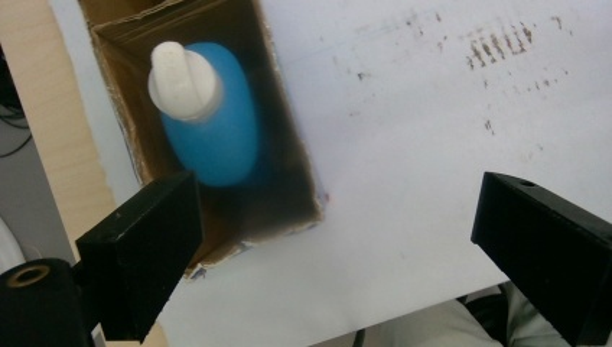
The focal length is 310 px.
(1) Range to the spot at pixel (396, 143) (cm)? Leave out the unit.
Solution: 32.9
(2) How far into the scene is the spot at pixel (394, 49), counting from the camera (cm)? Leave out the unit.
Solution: 33.0
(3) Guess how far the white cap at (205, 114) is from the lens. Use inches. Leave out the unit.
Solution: 6.0
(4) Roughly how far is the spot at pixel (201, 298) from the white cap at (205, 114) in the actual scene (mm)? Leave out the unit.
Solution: 255
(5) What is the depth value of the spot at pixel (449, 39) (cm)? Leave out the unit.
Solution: 32.7
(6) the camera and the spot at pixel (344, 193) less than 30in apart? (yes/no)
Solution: Yes
